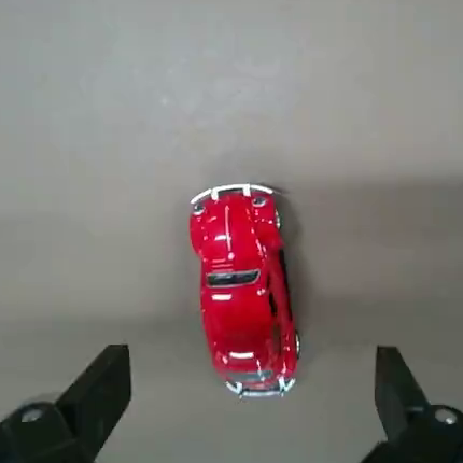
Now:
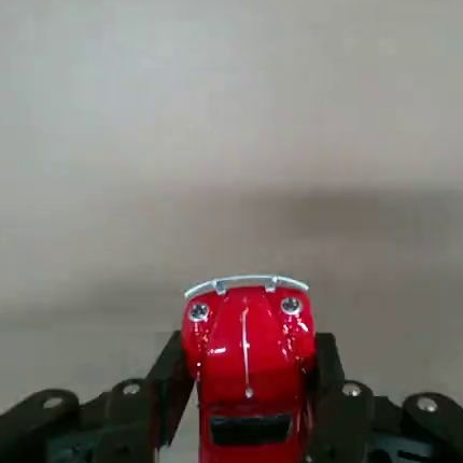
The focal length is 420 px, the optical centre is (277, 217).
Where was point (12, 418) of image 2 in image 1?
on the gripper
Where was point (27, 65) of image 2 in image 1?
[94, 145]
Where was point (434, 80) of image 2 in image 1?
out of view
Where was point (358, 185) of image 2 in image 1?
[437, 263]
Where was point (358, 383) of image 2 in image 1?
on the gripper
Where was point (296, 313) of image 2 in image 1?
moved
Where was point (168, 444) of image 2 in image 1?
on the gripper
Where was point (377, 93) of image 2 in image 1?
[460, 164]
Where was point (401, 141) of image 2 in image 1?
out of view
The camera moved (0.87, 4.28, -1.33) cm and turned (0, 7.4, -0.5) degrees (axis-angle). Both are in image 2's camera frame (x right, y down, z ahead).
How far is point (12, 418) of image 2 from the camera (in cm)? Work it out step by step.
In image 1: it moves with the camera, so can't triangulate
Depth by eye ~ 9.5 cm
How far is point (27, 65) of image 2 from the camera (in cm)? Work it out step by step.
In image 1: (94, 145)
Lens distortion: small
Corrected for the turn = (94, 145) rotated by (0, -7.4, 0.5) degrees = (26, 138)
Shift in y = 138 - 65 = 73 px
Pixels from centre = 138 - 217 = -79 px
Depth = (focal length * move down - pixels from centre * move ahead) / shift = (420 * 4.28 - (-79) * (-1.33)) / 73 = (1797.6 - 105.07) / 73 = 1692.53 / 73 = 23.2 cm
